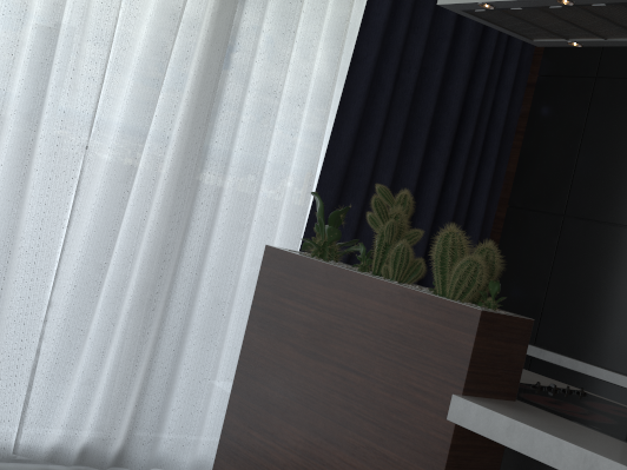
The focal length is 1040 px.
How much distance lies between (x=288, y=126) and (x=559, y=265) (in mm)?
1263

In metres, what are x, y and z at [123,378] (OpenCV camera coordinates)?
(-0.69, 0.52, 3.88)

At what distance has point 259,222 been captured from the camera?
4.12 meters

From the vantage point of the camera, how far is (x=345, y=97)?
4.15 meters

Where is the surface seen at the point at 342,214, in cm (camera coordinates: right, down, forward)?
(9, -6, 314)

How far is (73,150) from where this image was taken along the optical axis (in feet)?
12.0

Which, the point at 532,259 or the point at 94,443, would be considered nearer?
the point at 94,443

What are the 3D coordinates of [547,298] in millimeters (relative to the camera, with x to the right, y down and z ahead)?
(979, 267, 4300)

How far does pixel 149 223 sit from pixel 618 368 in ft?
6.08

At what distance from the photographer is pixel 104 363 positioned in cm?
383

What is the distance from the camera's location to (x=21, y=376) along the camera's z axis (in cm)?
369

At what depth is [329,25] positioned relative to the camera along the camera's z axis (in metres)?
4.15

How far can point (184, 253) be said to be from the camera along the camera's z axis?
13.0 ft

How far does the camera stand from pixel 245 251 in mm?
4100

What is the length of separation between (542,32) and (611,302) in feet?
4.30

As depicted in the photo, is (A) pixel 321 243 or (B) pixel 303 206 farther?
(B) pixel 303 206

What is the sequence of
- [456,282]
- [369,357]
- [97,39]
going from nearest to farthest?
[456,282]
[369,357]
[97,39]

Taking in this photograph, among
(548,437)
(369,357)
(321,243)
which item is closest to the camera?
(548,437)

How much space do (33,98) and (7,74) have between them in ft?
0.36

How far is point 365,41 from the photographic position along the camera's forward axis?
4.16m

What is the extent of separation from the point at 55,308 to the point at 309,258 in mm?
1124

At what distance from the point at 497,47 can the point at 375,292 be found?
83.8 inches
